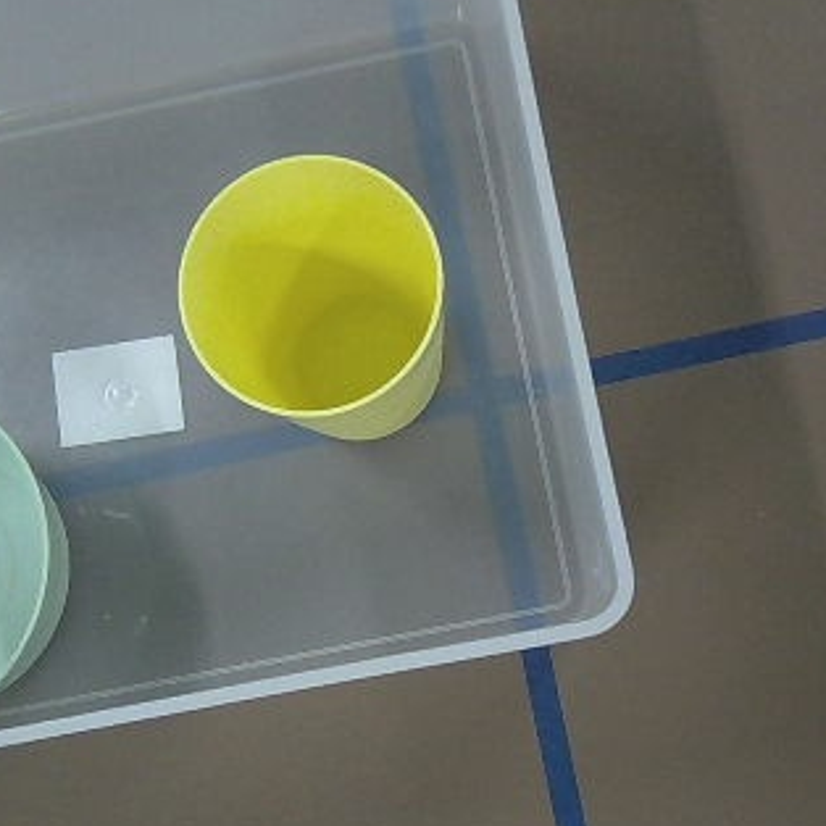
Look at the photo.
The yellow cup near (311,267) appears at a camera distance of 40.5 centimetres.
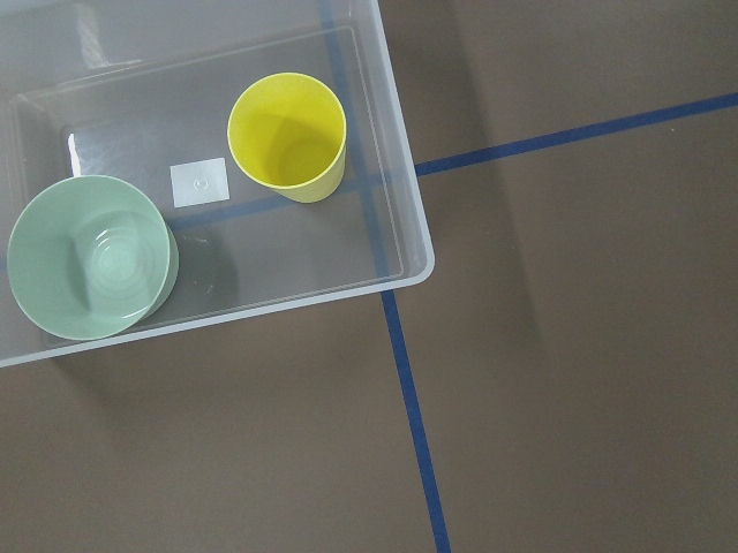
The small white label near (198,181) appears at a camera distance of 42.7 centimetres.
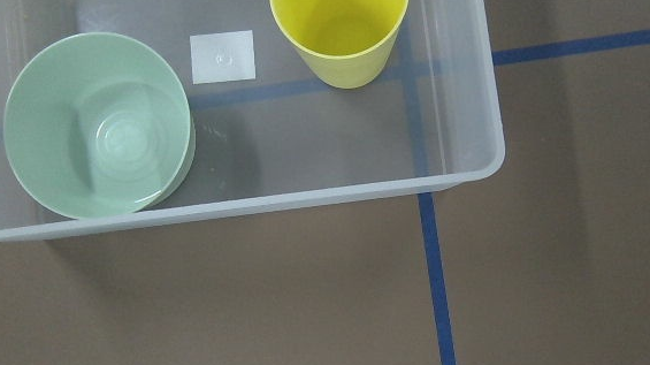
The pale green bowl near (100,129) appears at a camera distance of 37.5 centimetres.
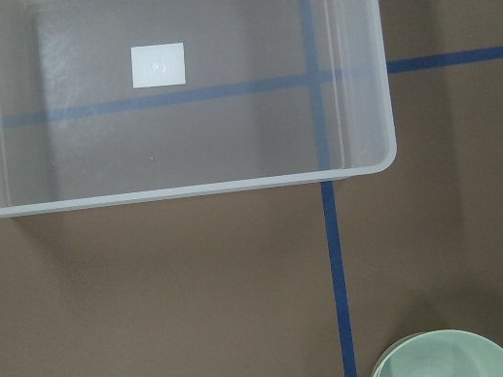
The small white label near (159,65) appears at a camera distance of 37.8 centimetres.
